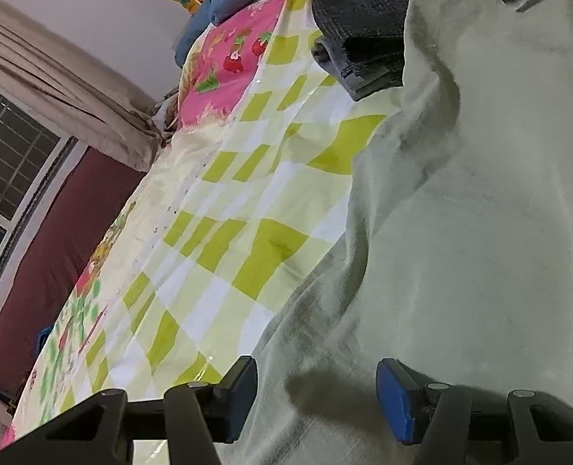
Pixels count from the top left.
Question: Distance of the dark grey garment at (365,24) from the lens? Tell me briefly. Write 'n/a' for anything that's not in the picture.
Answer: About 29.3 cm.

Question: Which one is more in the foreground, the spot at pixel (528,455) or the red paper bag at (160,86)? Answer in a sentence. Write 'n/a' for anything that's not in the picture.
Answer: n/a

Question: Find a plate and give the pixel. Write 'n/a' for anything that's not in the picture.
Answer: n/a

